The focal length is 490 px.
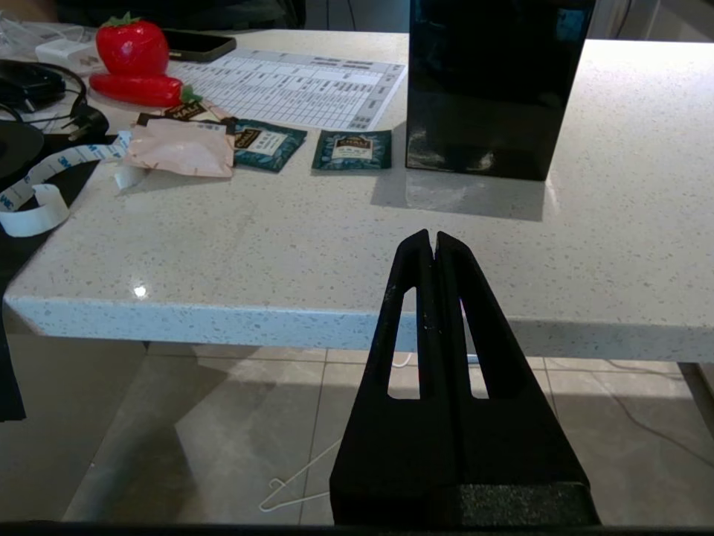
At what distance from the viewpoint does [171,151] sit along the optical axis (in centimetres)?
44.5

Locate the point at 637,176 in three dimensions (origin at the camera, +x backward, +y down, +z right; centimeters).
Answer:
(-44.1, -8.7, 26.6)

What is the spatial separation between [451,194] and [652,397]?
1115mm

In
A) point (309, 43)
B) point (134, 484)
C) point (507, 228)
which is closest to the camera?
point (507, 228)

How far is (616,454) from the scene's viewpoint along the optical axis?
110.1cm

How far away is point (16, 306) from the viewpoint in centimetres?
35.3

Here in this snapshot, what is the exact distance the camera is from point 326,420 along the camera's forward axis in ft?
3.94

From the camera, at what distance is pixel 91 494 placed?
1.11 metres

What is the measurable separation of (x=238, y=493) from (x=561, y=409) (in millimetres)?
806

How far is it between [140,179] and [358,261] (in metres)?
0.23

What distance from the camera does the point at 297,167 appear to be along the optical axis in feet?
1.52

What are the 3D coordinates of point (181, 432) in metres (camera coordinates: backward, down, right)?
(-1.206, 0.402, -0.428)

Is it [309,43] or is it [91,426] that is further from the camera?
[91,426]

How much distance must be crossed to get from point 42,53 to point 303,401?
0.90m

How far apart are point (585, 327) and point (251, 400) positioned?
1080 millimetres

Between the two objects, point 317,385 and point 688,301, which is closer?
point 688,301

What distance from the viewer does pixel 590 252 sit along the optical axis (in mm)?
360

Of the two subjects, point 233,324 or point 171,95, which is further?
point 171,95

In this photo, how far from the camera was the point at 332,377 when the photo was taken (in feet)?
4.26

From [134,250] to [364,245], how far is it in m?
0.17

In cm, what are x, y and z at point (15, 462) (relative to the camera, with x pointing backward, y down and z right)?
(-96.9, 37.7, -65.7)

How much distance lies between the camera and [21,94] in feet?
1.80

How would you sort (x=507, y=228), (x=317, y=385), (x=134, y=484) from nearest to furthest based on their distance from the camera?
(x=507, y=228) → (x=134, y=484) → (x=317, y=385)
